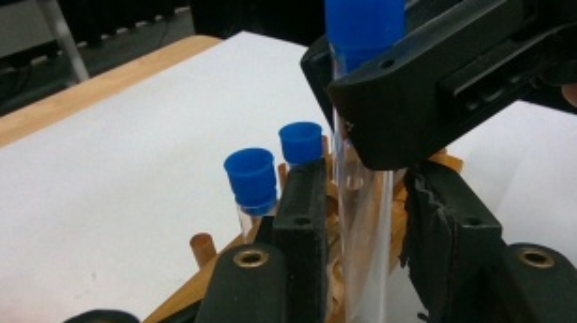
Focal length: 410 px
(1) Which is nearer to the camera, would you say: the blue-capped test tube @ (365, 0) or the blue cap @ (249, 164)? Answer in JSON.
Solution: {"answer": "blue-capped test tube"}
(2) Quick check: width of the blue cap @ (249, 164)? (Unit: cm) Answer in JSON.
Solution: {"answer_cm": 1.4}
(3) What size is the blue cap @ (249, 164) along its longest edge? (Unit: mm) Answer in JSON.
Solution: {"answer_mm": 22}
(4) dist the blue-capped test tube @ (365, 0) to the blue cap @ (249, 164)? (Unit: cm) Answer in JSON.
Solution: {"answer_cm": 8.2}
